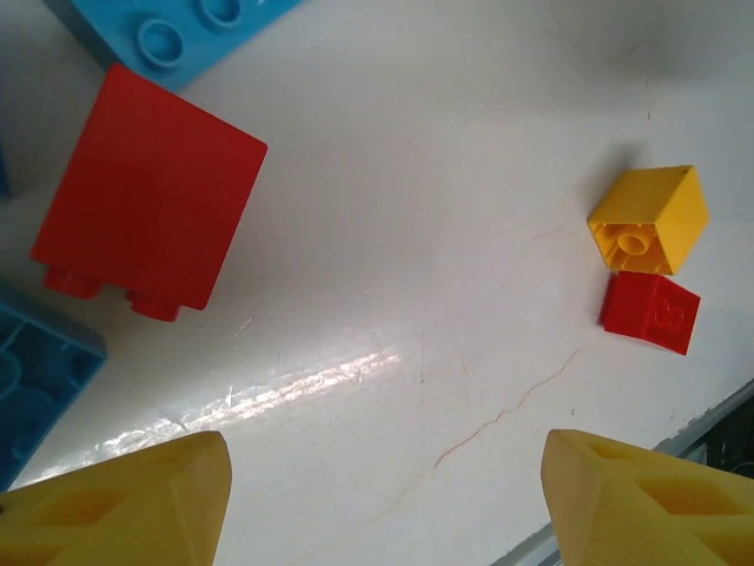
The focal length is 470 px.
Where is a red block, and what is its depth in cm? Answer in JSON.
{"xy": [153, 195], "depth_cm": 8.9}
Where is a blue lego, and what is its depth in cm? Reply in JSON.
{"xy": [169, 41], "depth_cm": 9.7}
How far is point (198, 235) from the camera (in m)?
0.094
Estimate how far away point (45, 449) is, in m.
0.111
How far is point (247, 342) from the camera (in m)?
0.135
